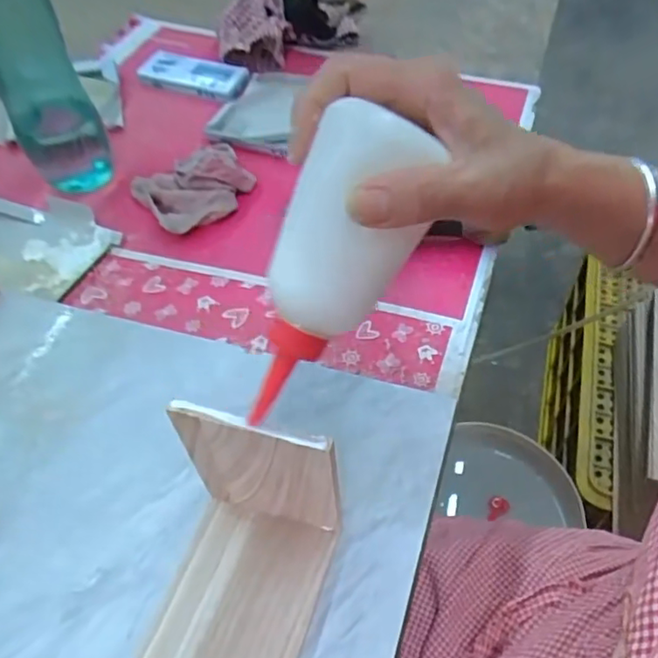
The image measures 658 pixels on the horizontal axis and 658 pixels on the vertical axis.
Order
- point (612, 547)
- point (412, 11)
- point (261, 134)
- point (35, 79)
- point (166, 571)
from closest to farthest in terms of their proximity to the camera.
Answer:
point (166, 571) → point (612, 547) → point (35, 79) → point (261, 134) → point (412, 11)

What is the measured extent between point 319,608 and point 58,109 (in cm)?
53.9

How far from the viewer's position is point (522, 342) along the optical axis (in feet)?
4.329

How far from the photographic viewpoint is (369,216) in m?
0.255

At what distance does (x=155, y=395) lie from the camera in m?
0.459

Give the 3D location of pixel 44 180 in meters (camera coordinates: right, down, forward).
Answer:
(-0.281, -0.147, 0.654)

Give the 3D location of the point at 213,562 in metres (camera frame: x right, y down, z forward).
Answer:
(-0.069, 0.145, 0.374)

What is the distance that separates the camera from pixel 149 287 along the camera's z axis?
1.844 feet

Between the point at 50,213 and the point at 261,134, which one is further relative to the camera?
the point at 261,134

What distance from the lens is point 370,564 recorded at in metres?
0.368

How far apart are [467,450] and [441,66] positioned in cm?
60.4

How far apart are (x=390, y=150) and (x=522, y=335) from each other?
1142 mm

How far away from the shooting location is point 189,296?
55.2 cm

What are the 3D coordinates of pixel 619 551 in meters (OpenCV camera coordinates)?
(0.223, 0.172, 0.425)

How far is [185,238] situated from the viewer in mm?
590

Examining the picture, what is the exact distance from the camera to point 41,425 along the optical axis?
0.453 metres

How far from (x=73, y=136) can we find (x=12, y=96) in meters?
0.060

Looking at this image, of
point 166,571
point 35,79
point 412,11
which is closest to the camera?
point 166,571

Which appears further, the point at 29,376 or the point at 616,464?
the point at 616,464

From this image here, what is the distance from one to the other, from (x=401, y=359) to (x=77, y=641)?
285mm

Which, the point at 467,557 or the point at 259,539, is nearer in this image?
the point at 259,539

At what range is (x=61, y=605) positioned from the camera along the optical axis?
0.368 metres

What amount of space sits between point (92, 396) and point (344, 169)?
297mm
